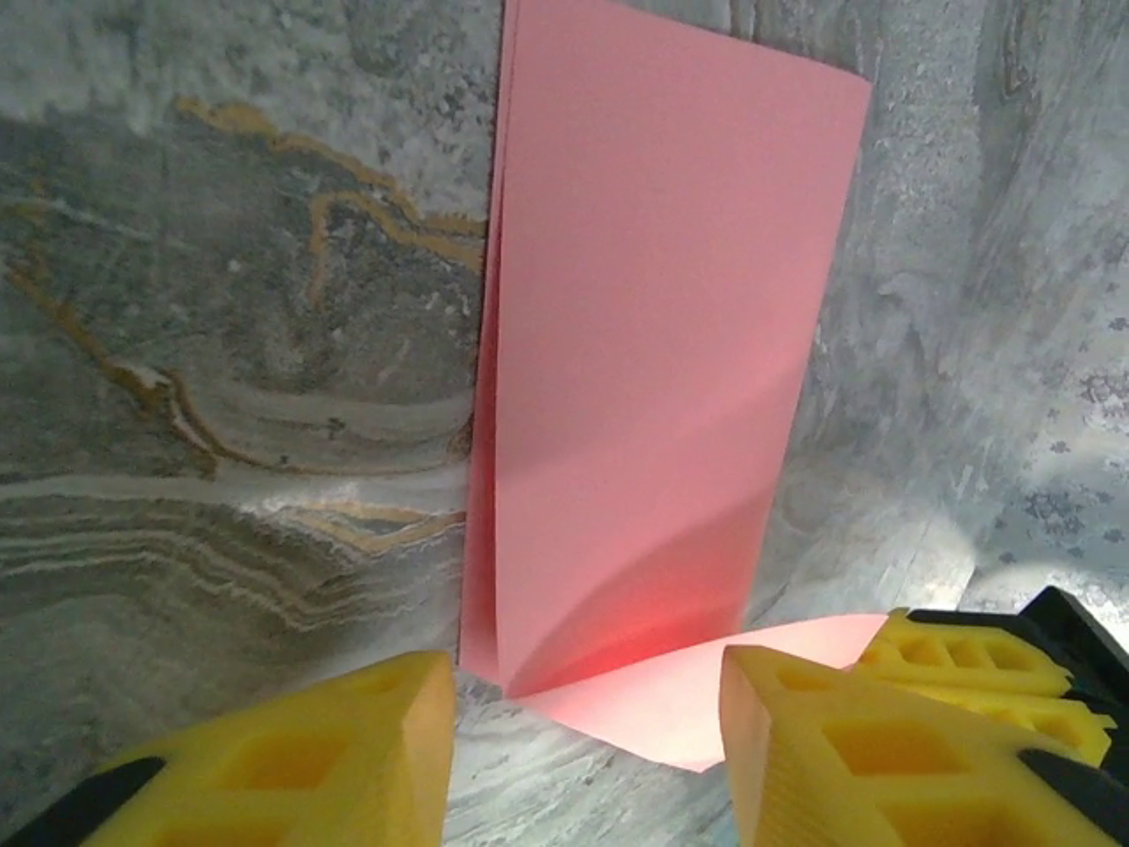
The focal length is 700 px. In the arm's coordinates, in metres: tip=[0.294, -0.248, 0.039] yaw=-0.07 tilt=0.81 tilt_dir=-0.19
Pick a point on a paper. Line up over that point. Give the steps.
Paper: at (676, 159)
Spot straight below the gripper: (461, 588)
Error right in the picture ≈ 0.047 m
Error up in the picture ≈ 0.058 m
Picture right, in the arm's axes = (cos(yaw), sin(yaw)) = (cos(-0.07), sin(-0.07)) = (0.998, -0.070)
Picture up, in the arm's axes = (-sin(yaw), cos(yaw)) = (0.070, 0.998)
Move = error right × picture right + error up × picture up = 0.047 × (0.998, -0.070) + 0.058 × (0.070, 0.998) = (0.051, 0.055) m
Target = tip + move = (0.294, -0.248) + (0.051, 0.055) = (0.345, -0.193) m
Length of the move = √(0.051² + 0.055²) = 0.075 m
Lined up already (within 0.02 m)? 0.075 ≥ 0.02, so no
